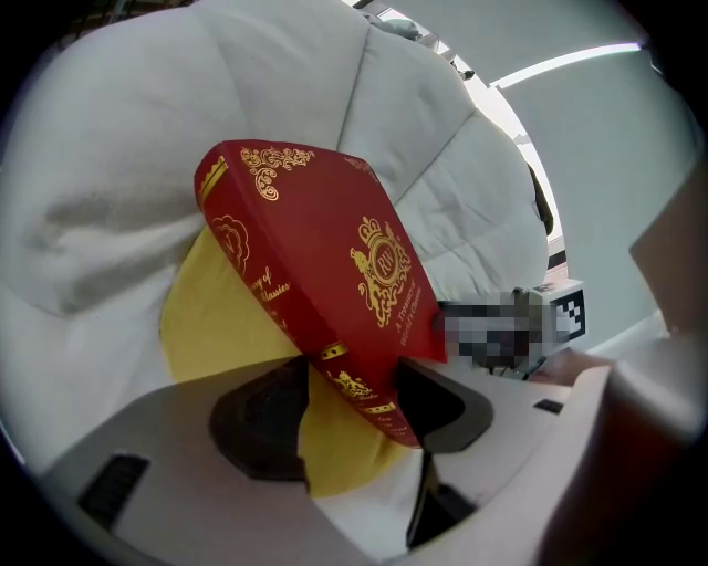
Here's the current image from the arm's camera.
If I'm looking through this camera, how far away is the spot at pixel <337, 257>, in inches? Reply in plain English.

Seen from the camera, the spot at pixel <337, 257> lies at a depth of 3.6 in.

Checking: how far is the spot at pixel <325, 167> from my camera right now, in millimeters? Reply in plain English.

The distance from the camera to the spot at pixel <325, 167> is 102 mm.

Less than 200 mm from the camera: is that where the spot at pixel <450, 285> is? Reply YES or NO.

NO.

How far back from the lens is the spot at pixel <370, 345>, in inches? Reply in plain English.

The spot at pixel <370, 345> is at a depth of 3.5 in.

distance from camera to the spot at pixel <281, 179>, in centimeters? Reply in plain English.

Along the camera's viewing axis, the spot at pixel <281, 179> is 7.2 cm out.

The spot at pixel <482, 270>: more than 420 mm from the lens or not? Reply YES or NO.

NO.

